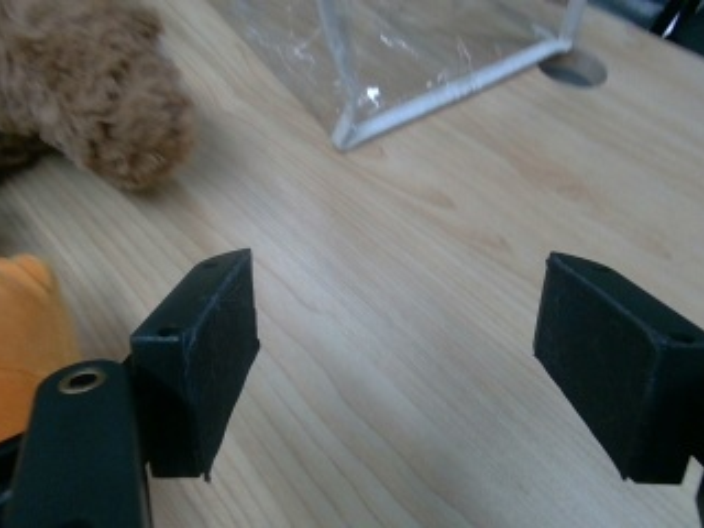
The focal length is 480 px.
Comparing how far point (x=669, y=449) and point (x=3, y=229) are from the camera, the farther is point (x=3, y=229).
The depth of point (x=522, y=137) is 286 mm.
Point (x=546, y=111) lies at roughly 302 mm from the camera.
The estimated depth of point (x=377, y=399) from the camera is 192 mm.
